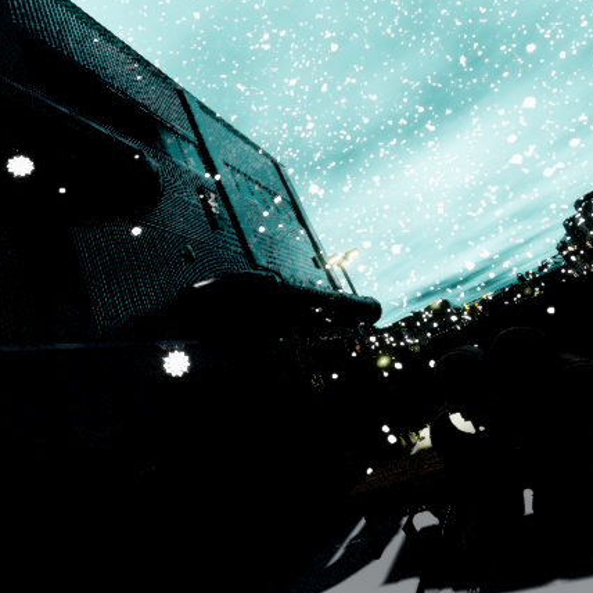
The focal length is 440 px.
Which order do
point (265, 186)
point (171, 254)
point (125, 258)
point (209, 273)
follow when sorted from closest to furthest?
point (125, 258) < point (171, 254) < point (209, 273) < point (265, 186)

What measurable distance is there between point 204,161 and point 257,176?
15.3 ft

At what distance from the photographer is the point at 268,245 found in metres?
16.2

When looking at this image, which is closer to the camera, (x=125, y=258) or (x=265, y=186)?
(x=125, y=258)

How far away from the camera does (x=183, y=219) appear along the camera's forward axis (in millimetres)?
11413

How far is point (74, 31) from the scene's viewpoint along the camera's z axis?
1087cm

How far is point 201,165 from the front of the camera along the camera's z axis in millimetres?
14592

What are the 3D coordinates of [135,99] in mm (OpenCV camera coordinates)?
(-4801, -5843, 12198)

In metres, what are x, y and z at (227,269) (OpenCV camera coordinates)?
(-2.03, -0.82, 12.36)

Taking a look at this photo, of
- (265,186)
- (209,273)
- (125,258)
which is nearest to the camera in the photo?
(125,258)

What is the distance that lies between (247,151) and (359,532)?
1550 cm

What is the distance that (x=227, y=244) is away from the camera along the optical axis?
1315cm

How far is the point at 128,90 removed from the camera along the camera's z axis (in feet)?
39.5

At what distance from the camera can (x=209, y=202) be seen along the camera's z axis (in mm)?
12876

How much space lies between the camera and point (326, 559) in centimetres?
983

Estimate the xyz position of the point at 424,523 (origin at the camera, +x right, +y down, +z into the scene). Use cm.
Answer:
(247, 450, 961)

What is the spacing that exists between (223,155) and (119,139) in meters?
8.87

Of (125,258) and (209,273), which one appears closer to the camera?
(125,258)

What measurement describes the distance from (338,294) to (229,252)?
4.31 metres

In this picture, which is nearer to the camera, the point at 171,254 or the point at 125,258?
the point at 125,258

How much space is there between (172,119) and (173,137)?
76cm

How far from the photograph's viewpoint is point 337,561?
30.8ft

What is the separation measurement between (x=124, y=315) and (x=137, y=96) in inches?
318
